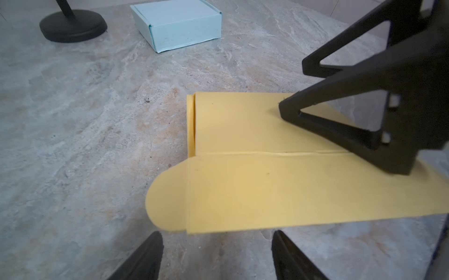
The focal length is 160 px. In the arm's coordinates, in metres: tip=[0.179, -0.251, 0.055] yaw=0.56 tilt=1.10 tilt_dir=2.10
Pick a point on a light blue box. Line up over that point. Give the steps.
Light blue box: pixel (175, 23)
Spot straight below the gripper: (212, 250)
Offset right in the image ≈ -0.073 m
Offset up in the image ≈ 0.330 m
Image right, in the arm's axes = (cos(yaw), sin(yaw)) = (cos(0.56), sin(0.56)) = (0.847, 0.531)
Image up, in the arm's axes = (-sin(yaw), cos(yaw)) = (-0.531, 0.847)
Move = offset right × image right + offset up × image up = -0.073 × (0.847, 0.531) + 0.330 × (-0.531, 0.847) = (-0.237, 0.241) m
Goal = tip + move = (0.179, -0.251) + (-0.237, 0.241) = (-0.058, -0.010) m
Length of the move = √((-0.237)² + 0.241²) = 0.338 m
Lined up before moving (within 0.02 m)? 0.338 ≥ 0.02, so no
